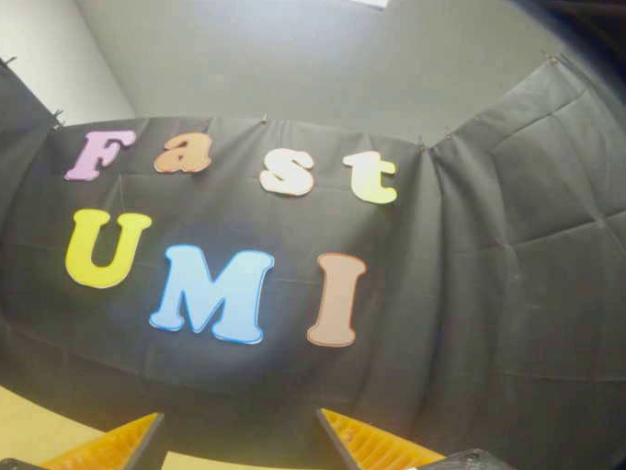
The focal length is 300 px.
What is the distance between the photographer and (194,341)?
2.245ft

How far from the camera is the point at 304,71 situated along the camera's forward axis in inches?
72.60

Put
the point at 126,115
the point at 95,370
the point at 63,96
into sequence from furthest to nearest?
the point at 126,115, the point at 63,96, the point at 95,370

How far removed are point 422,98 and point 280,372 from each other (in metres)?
2.34

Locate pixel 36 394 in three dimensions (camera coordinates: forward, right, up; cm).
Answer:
(45.9, -85.3, -55.1)

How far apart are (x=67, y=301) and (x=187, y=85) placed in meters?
2.03

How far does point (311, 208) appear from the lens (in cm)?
100.7

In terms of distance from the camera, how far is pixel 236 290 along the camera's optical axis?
2.580 feet

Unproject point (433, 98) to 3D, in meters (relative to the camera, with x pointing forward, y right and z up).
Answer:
(1.973, 1.041, 1.259)

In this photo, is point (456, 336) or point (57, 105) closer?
point (456, 336)

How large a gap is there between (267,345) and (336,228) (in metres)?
0.48

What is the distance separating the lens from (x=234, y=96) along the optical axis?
2.04 metres

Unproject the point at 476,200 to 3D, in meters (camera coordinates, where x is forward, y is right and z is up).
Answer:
(0.932, 0.601, 0.161)

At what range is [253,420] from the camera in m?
0.62

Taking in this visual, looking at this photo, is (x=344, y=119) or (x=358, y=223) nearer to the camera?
(x=358, y=223)

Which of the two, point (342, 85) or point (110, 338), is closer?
point (110, 338)

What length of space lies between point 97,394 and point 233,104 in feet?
7.74

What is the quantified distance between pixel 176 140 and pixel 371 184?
0.83 metres

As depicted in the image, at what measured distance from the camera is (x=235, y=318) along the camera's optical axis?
2.434ft

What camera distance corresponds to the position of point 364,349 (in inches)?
31.72

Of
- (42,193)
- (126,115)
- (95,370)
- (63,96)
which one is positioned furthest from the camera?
(126,115)

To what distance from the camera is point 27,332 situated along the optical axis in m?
0.55

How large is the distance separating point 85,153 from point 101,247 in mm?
624
